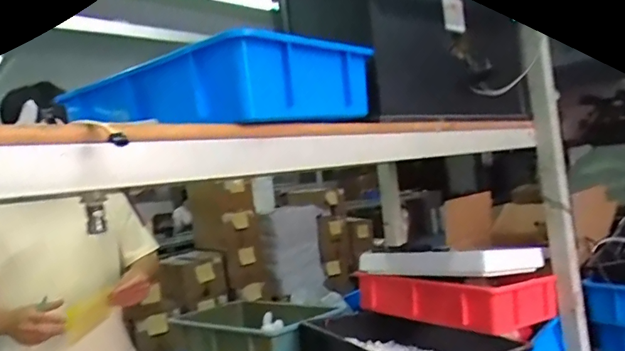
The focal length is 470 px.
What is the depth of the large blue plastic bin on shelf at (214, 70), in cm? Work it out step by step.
Edges: (55, 98), (369, 98)
Physical span ≈ 44.3 cm
Apparent span = 369 − 55 = 314 px
Depth = focal length × physical span / apparent span = 470 × 44.3 / 314 = 66.3 cm
